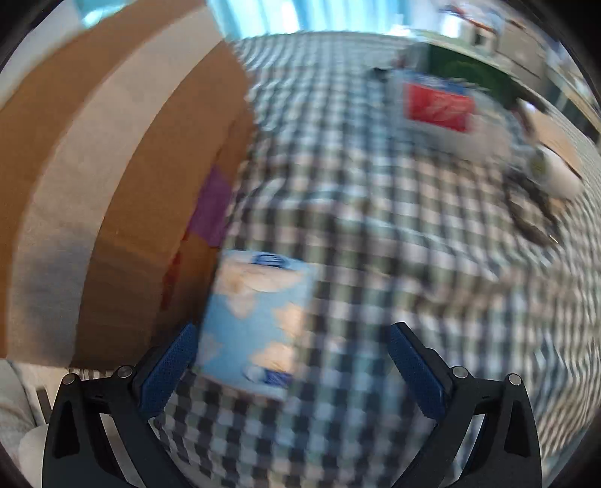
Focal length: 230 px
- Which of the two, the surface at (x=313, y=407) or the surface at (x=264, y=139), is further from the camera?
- The surface at (x=264, y=139)
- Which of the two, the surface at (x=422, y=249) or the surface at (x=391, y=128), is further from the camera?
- The surface at (x=391, y=128)
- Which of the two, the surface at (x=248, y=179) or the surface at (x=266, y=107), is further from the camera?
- The surface at (x=266, y=107)
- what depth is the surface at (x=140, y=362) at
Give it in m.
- About 0.066 m
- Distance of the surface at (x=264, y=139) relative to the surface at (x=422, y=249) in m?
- About 0.137 m
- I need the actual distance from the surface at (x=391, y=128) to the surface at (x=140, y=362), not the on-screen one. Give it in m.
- About 0.214 m
